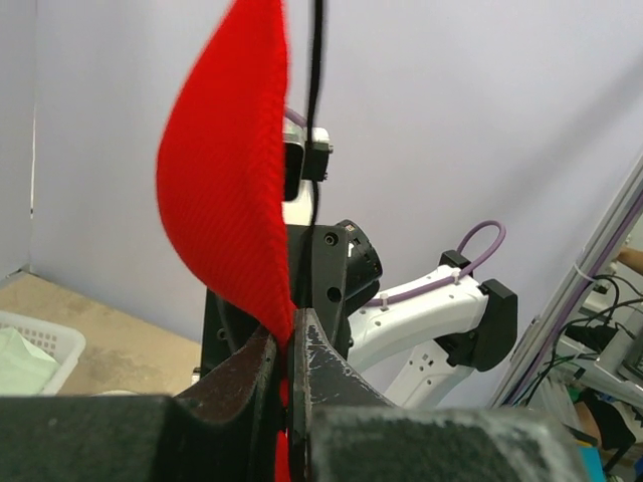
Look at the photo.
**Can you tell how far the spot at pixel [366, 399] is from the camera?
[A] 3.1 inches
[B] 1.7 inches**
A

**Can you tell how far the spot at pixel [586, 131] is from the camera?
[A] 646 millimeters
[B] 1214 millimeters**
A

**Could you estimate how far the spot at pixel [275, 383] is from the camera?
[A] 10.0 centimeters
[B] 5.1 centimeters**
A

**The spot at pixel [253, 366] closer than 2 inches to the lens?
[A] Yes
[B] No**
B

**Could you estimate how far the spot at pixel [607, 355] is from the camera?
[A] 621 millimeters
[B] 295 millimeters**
A

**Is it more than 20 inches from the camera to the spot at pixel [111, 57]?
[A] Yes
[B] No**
A

